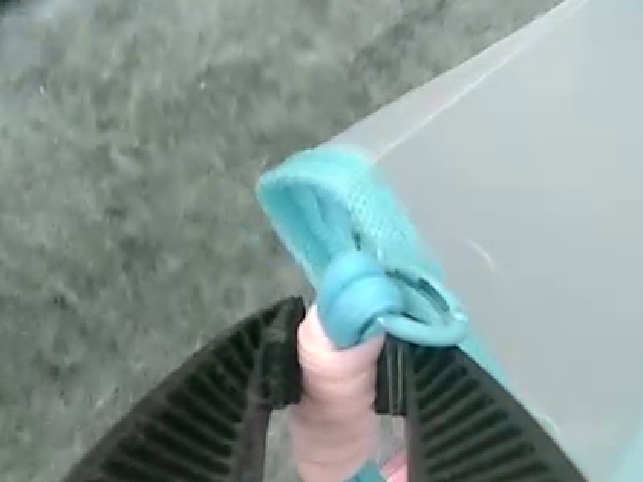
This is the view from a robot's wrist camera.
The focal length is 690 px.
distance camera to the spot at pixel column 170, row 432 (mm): 95
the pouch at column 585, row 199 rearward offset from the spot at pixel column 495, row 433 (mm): 137
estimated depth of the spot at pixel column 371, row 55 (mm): 255
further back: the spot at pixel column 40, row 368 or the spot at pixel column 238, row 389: spot at pixel column 40, row 368
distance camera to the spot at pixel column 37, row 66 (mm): 242
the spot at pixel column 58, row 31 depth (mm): 244
